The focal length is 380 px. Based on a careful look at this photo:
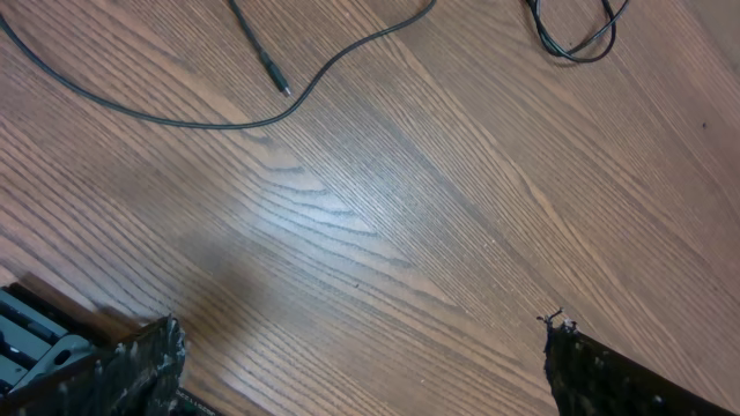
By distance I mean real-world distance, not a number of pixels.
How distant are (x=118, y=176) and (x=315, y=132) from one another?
162mm

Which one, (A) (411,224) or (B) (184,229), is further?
(A) (411,224)

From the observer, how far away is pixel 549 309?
0.430m

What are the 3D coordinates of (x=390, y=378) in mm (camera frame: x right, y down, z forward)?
(19, 166, 366)

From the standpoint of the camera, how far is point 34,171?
10.83 inches

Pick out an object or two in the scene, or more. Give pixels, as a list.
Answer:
- long cable (209, 125)
- coiled cable (575, 52)

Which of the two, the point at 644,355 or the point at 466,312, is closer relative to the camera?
the point at 466,312

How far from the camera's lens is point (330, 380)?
0.347 metres

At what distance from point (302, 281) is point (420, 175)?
0.154 meters

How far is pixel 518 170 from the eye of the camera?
0.418m

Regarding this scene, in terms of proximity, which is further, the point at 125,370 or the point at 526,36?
the point at 526,36

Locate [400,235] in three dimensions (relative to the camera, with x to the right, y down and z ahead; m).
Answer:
(0.029, 0.026, 0.370)

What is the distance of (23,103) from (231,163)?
149 mm

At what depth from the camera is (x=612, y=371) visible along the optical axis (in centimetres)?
7.1

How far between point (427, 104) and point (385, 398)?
0.294 m

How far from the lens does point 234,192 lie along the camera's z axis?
0.321 m

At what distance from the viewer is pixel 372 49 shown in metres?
0.363

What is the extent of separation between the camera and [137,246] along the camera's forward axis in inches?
11.69
